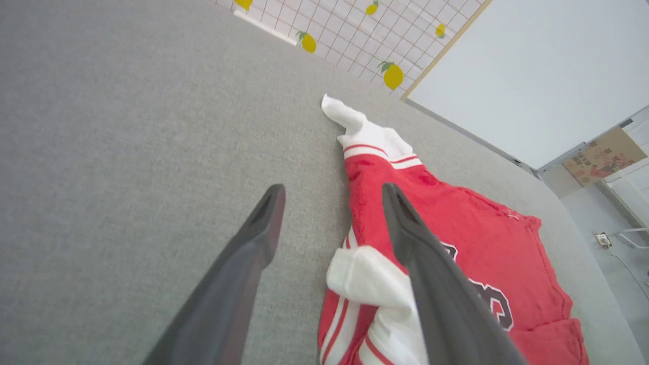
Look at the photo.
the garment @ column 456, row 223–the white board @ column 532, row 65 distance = 115.3 cm.
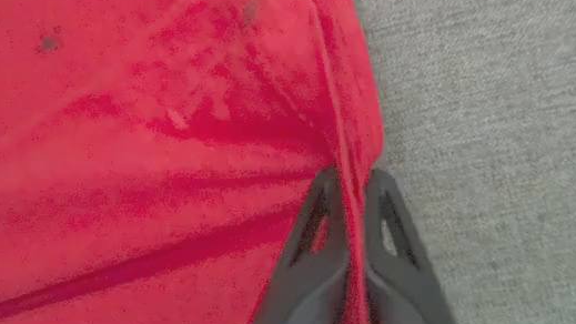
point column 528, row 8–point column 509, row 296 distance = 6.4 cm.
